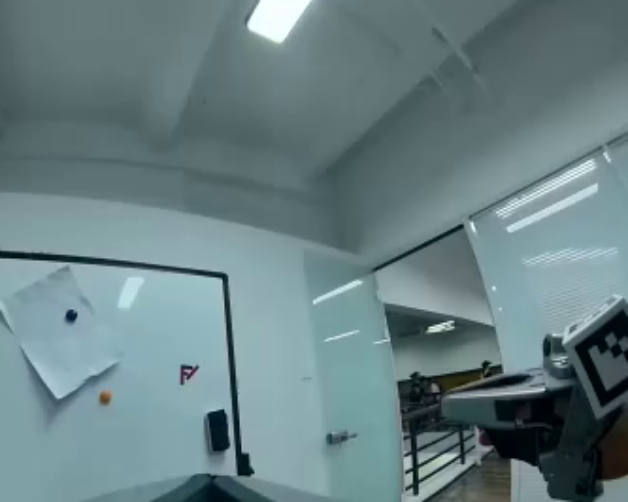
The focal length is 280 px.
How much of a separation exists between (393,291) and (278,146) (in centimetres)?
188.6

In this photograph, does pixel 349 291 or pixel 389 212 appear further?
pixel 389 212

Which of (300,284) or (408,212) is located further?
(408,212)

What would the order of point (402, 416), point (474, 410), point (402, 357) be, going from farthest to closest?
point (402, 357) → point (402, 416) → point (474, 410)

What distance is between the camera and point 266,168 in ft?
9.353

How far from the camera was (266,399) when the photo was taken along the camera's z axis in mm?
1554

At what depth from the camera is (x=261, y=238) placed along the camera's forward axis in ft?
7.175

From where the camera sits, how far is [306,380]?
5.995 feet

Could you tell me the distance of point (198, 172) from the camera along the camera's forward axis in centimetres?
229.7

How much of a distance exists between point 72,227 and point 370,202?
103.80 inches

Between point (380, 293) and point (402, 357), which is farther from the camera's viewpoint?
point (402, 357)

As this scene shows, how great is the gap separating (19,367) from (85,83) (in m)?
2.110

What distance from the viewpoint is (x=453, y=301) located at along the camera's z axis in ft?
14.028

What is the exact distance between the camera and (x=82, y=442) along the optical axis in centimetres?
39.9

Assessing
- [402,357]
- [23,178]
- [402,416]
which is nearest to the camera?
[23,178]

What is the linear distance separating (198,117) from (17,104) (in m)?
1.419

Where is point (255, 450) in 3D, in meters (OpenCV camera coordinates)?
(-0.272, 1.120, 1.343)

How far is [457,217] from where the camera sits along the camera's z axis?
8.065ft

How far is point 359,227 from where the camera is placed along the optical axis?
3.144 m

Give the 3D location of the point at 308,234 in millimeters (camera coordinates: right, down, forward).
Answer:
(-51, -153, 2845)

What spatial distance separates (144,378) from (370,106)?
9.399 ft

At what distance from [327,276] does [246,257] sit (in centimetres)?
76.6

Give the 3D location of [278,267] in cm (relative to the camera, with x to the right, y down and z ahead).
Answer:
(-25.9, 11.4, 215.2)
